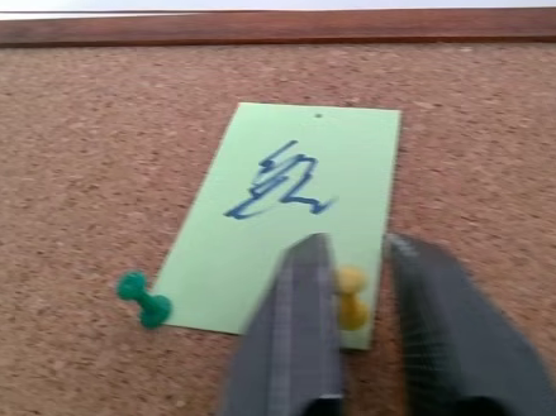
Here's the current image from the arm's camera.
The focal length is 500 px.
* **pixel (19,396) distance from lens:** 0.10 meters
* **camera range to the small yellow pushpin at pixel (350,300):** 0.10 meters
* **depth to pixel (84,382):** 0.10 meters
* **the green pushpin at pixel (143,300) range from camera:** 0.11 meters
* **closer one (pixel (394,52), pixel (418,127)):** Pixel (418,127)
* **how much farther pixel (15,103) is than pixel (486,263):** 0.07 meters
